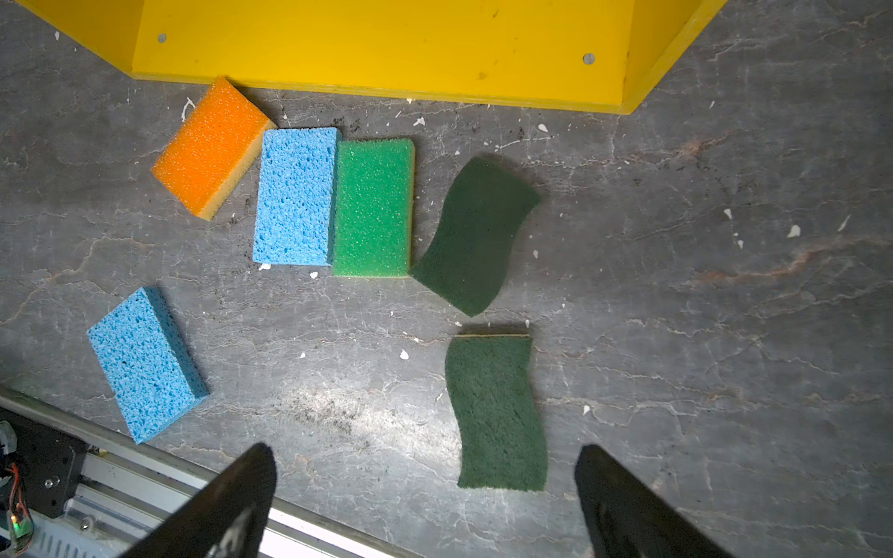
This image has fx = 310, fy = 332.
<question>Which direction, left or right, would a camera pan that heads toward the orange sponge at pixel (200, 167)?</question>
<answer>left</answer>
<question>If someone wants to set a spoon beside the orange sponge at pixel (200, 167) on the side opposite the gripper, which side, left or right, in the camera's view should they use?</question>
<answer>left</answer>
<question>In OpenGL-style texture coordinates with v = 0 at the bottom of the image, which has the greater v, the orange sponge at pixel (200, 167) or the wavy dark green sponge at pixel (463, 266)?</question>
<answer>the orange sponge</answer>
